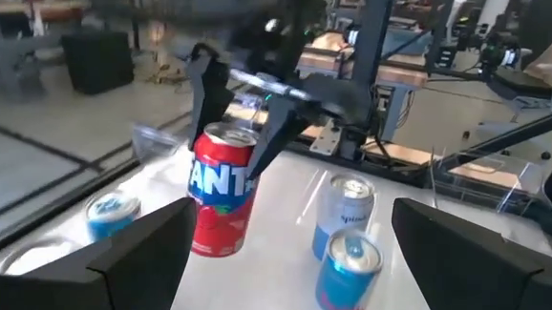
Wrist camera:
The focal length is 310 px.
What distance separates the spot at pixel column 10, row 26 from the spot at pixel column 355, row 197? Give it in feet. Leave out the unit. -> 13.2
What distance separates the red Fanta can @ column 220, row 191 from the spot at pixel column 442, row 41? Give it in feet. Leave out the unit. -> 6.9
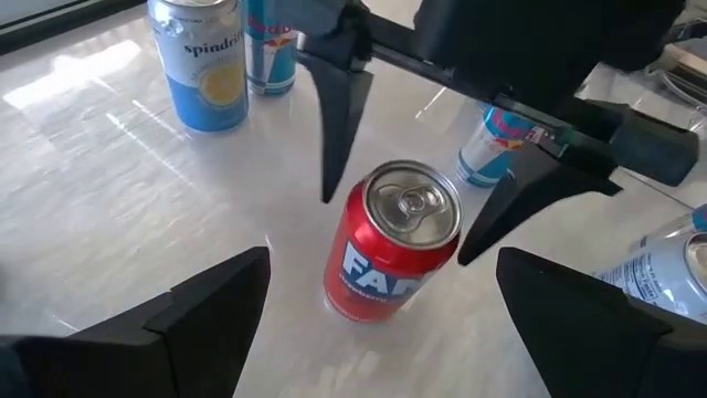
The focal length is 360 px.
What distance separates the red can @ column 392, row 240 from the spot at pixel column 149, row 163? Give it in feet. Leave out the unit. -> 0.8
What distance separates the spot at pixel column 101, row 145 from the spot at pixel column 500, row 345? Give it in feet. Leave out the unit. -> 1.2
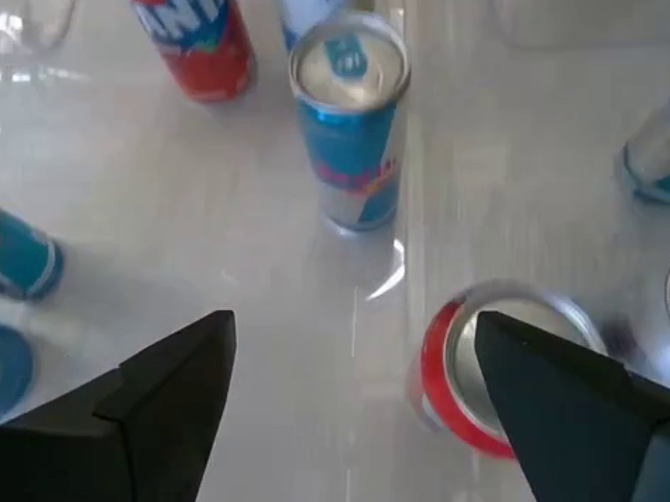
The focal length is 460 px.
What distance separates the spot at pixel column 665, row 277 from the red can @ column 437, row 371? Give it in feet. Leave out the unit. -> 0.3
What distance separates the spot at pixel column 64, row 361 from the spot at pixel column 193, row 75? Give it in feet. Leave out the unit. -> 0.7
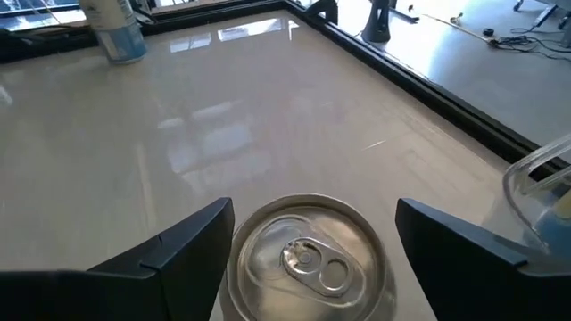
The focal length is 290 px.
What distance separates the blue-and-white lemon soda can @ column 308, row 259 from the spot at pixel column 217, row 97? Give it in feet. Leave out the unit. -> 0.8
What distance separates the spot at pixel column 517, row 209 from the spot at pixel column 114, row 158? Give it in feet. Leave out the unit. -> 1.2
